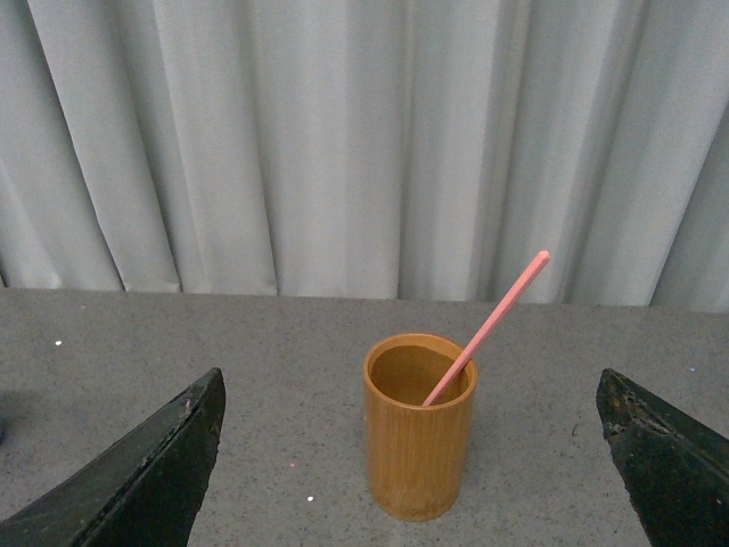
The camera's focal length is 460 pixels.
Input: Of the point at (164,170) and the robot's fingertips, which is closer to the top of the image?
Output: the point at (164,170)
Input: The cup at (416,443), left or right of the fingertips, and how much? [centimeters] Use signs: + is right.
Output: 2.7
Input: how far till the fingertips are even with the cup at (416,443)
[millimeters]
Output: 138
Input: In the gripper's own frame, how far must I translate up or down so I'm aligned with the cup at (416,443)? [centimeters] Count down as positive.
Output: 18.6
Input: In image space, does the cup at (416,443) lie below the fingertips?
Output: yes
